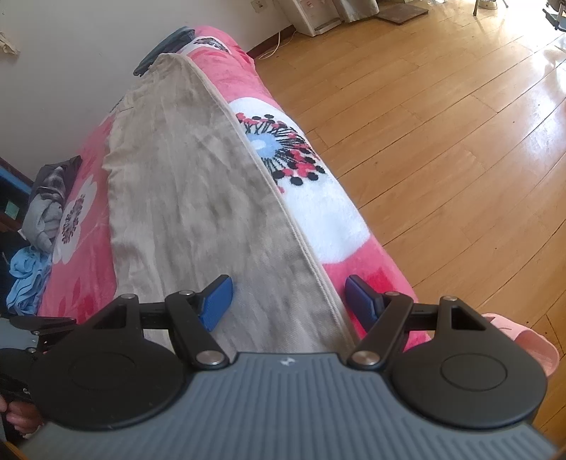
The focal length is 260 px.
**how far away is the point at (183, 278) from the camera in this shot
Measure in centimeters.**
19.8cm

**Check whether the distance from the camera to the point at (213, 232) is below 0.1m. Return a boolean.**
false

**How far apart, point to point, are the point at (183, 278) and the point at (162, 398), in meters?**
0.164m

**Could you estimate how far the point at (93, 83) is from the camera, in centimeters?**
127.4cm

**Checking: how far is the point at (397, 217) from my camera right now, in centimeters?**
73.1cm

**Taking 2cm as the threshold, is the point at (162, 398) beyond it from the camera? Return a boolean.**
true

